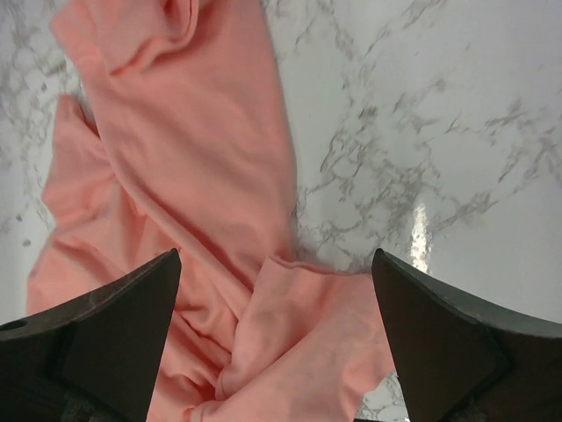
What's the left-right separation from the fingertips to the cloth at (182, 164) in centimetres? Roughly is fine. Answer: 7 centimetres left
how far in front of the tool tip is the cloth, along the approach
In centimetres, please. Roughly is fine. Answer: roughly 11 centimetres
